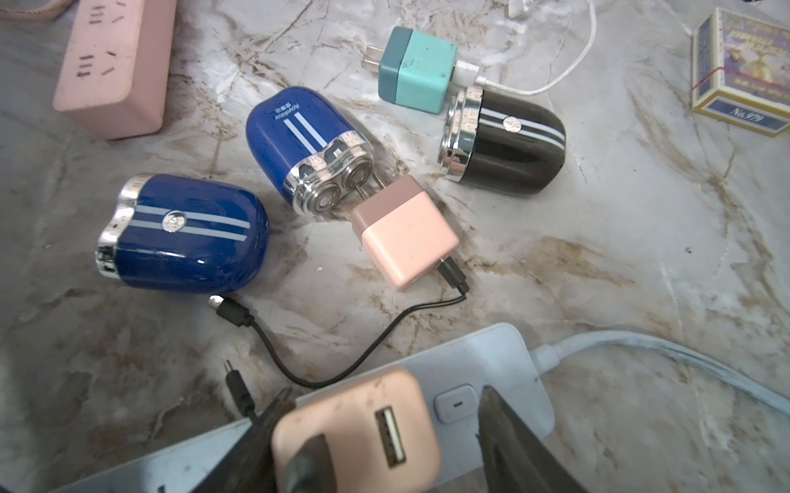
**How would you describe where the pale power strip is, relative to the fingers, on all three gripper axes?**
left by 16.1 cm; up by 9.1 cm; forward by 11.5 cm

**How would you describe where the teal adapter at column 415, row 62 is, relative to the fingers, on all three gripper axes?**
right by 1.5 cm; up by 10.6 cm; forward by 14.3 cm

